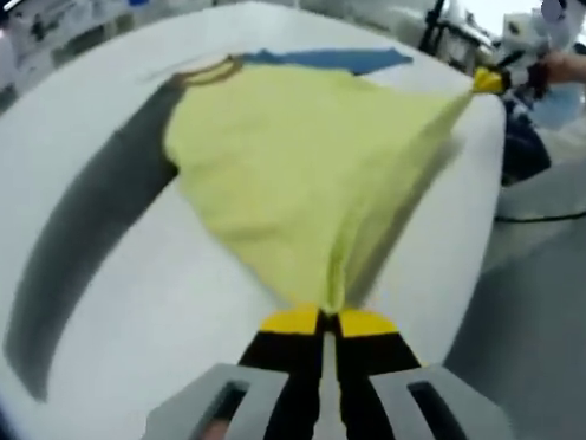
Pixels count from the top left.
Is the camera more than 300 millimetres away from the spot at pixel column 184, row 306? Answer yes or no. no
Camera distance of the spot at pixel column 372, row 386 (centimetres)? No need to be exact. 5 centimetres
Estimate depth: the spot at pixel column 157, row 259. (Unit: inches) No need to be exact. 7 inches
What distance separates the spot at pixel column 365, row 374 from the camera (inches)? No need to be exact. 2 inches
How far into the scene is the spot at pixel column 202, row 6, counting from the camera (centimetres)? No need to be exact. 159 centimetres
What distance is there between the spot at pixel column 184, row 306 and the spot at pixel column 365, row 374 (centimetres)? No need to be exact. 15 centimetres
